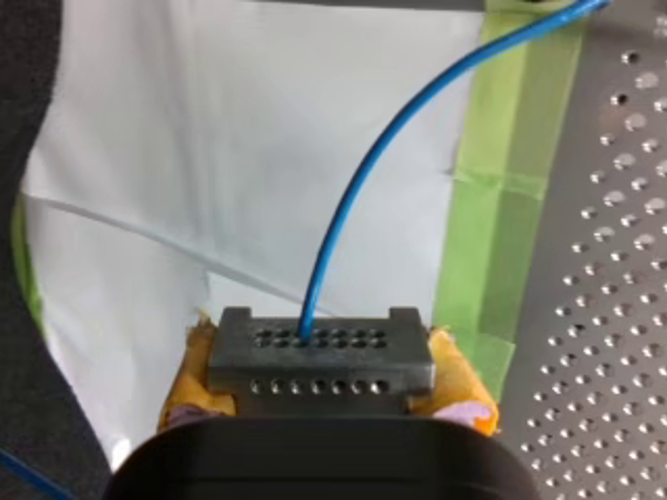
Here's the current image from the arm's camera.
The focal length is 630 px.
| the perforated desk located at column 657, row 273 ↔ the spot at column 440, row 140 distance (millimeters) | 136 |
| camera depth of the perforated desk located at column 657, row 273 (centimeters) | 34.0 |
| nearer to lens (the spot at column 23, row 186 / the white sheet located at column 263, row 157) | white sheet located at column 263, row 157 |
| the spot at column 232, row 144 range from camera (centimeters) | 43.1 |
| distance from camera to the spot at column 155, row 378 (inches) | 22.2 |
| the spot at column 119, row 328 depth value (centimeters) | 55.4 |
